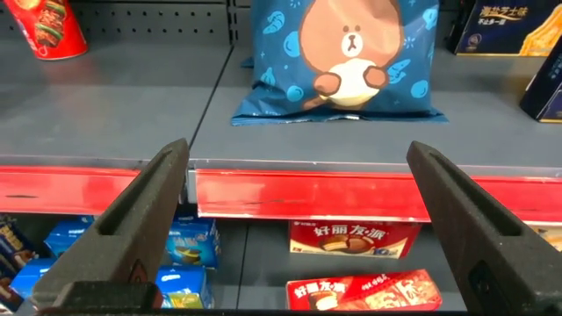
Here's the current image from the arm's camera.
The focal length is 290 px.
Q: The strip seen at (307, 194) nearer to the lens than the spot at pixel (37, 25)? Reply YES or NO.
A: YES
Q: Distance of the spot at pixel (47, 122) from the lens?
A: Approx. 28.4 cm
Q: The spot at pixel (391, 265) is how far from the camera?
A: Approx. 61.0 cm
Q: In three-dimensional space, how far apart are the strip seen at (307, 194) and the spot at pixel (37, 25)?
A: Approx. 41.1 cm
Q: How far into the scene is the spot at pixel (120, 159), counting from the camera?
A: Approx. 24.4 cm
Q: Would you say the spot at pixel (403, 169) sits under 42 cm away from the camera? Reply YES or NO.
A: YES
